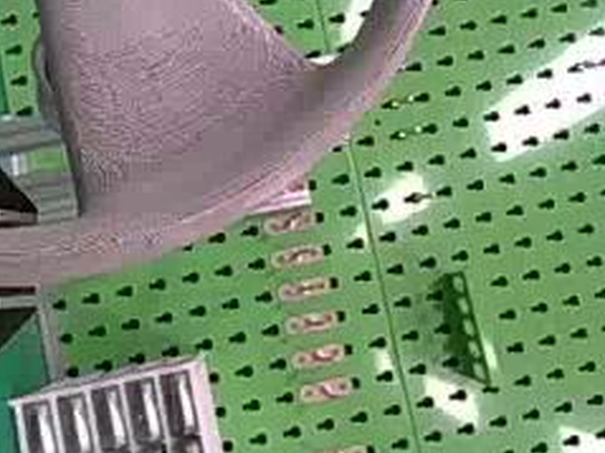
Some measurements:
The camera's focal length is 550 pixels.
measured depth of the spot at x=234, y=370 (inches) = 30.6
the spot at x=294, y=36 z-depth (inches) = 33.7
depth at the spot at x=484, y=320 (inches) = 30.2
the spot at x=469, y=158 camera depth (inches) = 33.8
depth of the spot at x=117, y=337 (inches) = 30.2
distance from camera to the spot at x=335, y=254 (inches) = 32.1
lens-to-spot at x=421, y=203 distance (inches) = 33.1
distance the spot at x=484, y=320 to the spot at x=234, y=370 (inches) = 14.1
